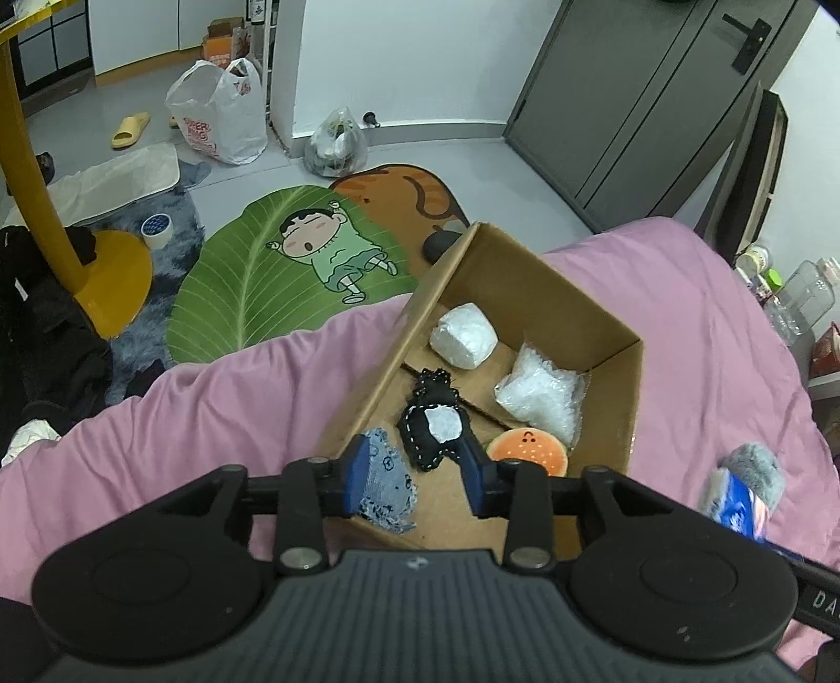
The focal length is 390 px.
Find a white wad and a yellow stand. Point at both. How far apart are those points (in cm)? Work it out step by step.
White wad: at (463, 337), depth ≈ 27.5 cm
Yellow stand: at (105, 273), depth ≈ 72.2 cm
Gap across the image ≈ 81.6 cm
Depth gap = 72.2 - 27.5 = 44.7 cm
Distance = √(gap across the image² + depth gap²) = √(81.6² + 44.7²) = 93.0 cm
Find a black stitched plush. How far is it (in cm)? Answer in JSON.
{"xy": [436, 421], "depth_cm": 25.9}
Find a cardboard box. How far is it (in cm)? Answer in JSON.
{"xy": [604, 326], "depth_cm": 26.5}
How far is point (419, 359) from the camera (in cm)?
28.9
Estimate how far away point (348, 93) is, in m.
1.001
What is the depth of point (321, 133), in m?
0.982
